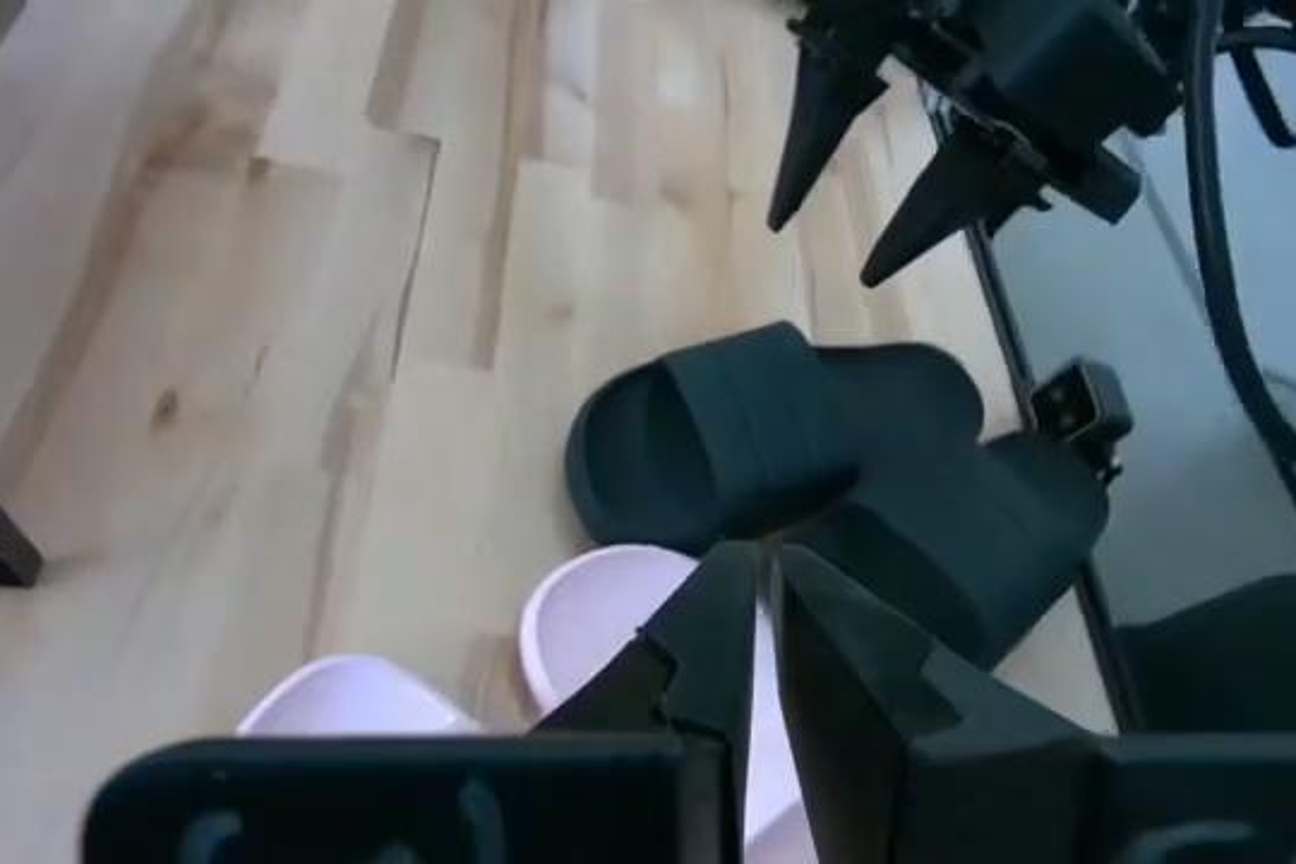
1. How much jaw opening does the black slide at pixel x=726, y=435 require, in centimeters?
Around 9.0 centimeters, I'd say.
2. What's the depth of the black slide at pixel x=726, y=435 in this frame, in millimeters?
Somewhere near 334 millimeters.
